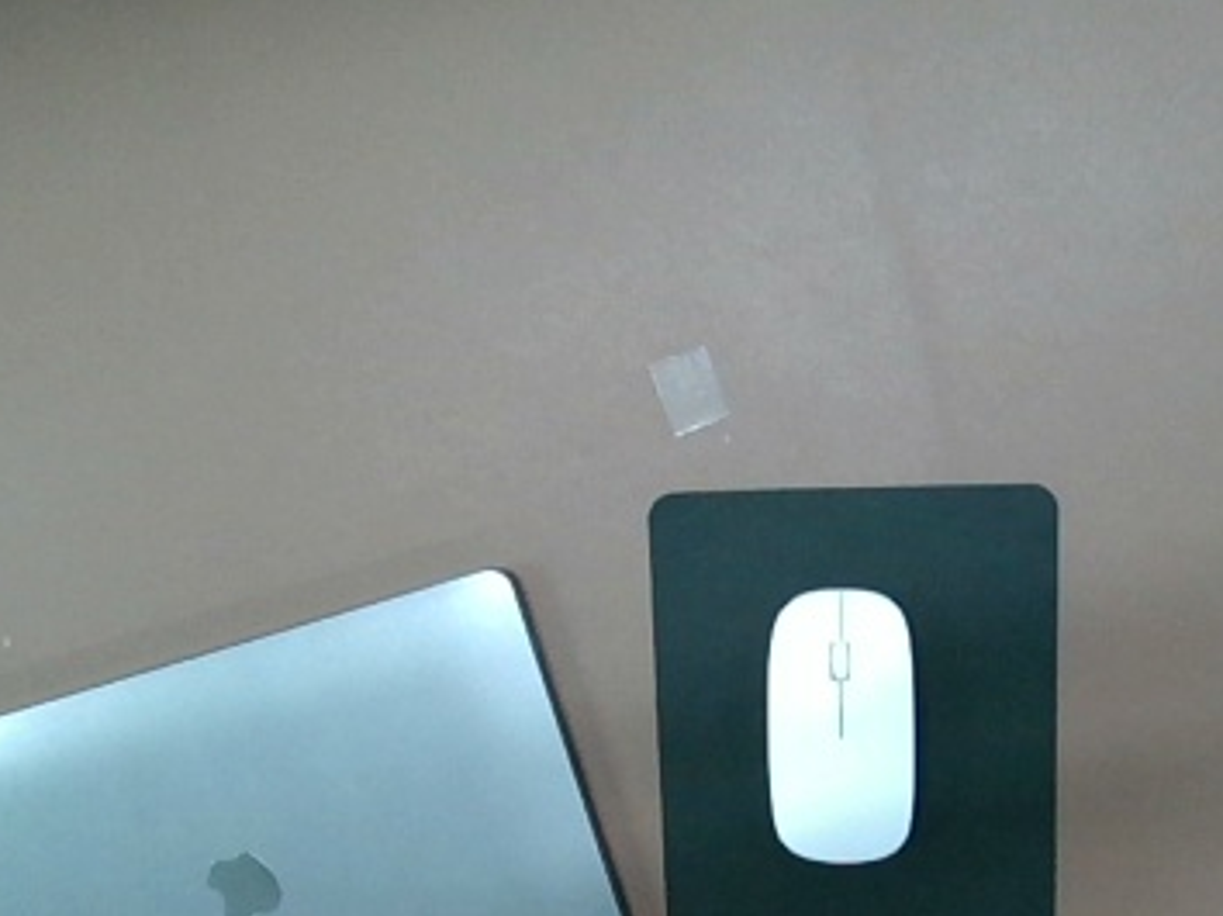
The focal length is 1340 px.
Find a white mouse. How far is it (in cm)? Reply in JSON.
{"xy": [837, 682], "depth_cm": 54.0}
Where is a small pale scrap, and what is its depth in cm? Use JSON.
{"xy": [689, 388], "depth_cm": 52.7}
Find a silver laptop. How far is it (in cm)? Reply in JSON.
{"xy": [285, 879], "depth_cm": 56.6}
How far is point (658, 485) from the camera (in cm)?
53.6
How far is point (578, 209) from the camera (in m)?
0.52
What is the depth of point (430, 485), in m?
0.54
